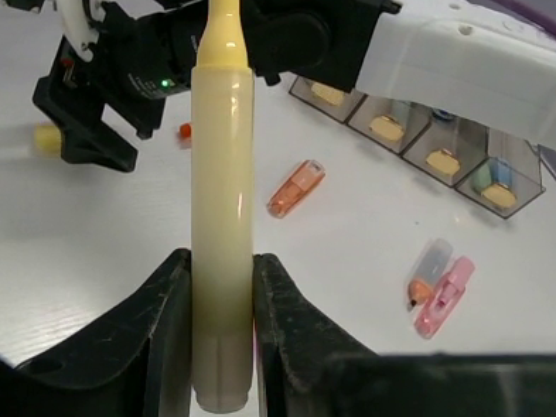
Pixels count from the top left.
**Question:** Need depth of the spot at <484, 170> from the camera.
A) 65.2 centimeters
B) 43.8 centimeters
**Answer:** A

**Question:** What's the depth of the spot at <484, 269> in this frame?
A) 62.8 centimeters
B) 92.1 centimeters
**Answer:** A

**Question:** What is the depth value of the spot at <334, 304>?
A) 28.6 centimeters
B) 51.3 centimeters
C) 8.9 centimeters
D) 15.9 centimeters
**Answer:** B

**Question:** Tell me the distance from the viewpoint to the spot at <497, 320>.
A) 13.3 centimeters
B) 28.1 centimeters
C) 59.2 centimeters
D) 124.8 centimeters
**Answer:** C

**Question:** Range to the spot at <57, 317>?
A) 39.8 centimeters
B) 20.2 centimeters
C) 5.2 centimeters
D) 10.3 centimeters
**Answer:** A

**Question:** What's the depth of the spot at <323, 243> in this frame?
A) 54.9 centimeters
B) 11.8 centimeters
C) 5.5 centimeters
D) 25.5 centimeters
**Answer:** A

